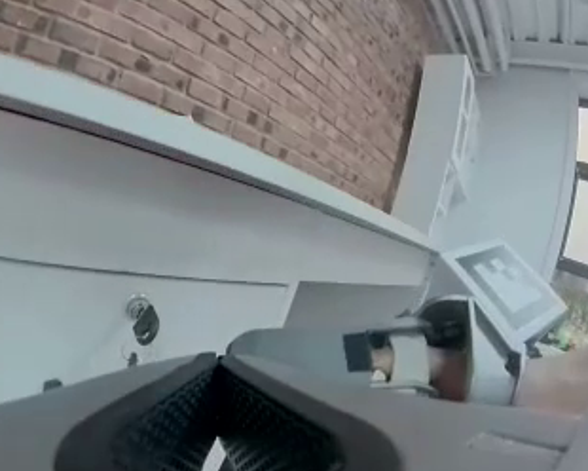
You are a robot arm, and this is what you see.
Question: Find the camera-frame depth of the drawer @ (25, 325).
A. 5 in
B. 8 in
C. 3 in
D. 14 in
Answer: A

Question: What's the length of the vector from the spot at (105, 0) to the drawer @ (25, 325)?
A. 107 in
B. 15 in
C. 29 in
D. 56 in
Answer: C

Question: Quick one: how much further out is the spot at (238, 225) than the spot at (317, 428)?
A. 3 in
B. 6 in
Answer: B

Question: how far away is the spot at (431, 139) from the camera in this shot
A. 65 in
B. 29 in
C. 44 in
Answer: A

